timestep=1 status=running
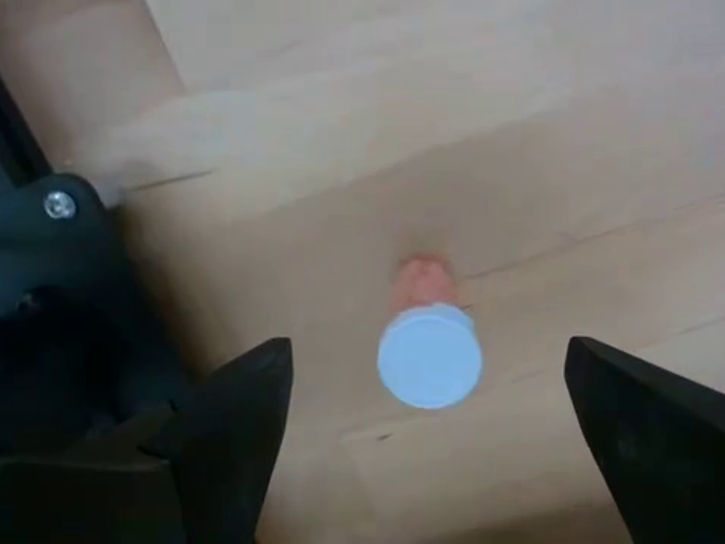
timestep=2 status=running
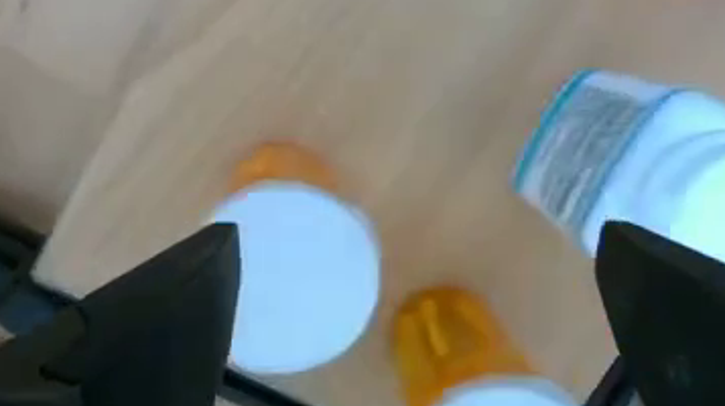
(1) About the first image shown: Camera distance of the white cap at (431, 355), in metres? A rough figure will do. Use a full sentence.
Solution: The depth of the white cap at (431, 355) is 0.12m.
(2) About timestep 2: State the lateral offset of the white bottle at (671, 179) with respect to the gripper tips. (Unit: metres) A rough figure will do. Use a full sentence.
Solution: The left/right gap between the gripper fingers and the white bottle at (671, 179) measures 0.06m to the right.
